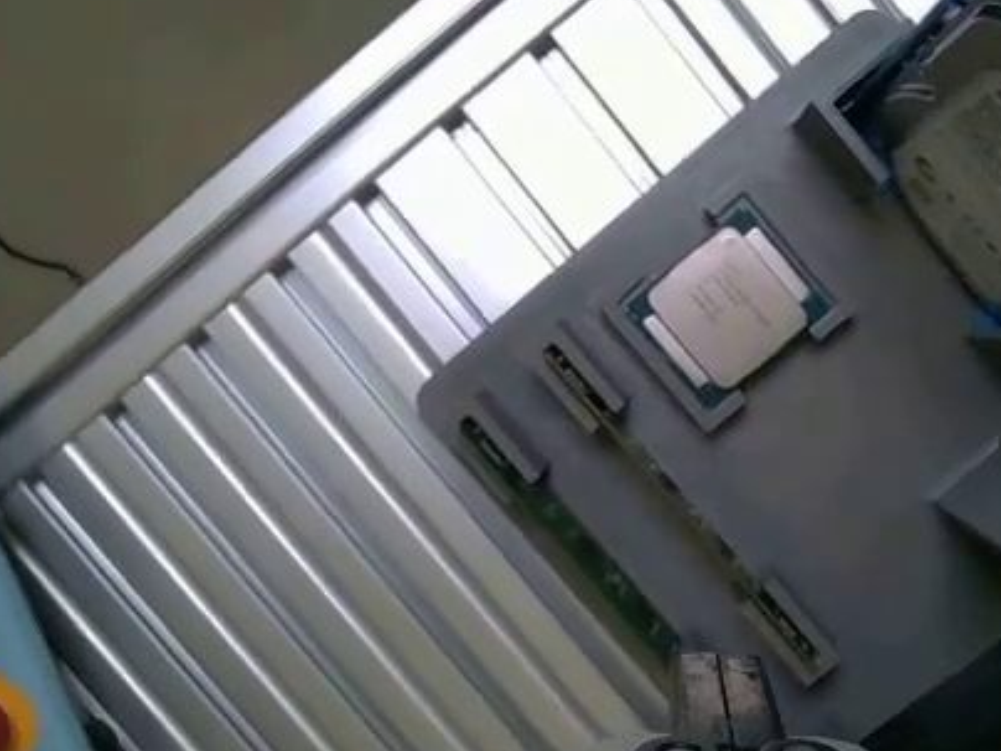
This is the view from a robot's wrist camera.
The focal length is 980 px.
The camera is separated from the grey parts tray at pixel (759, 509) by 33.8 centimeters.
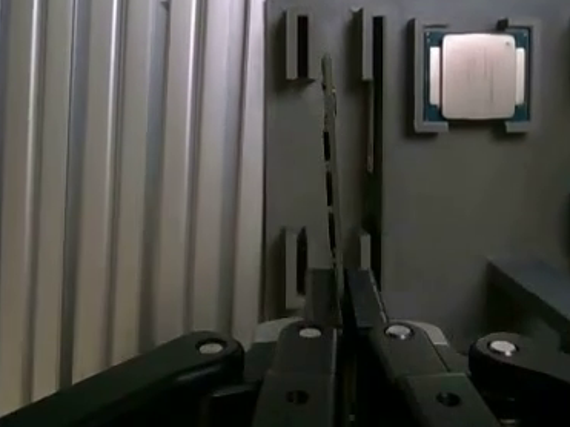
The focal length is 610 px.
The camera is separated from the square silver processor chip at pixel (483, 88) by 29.5 centimeters.
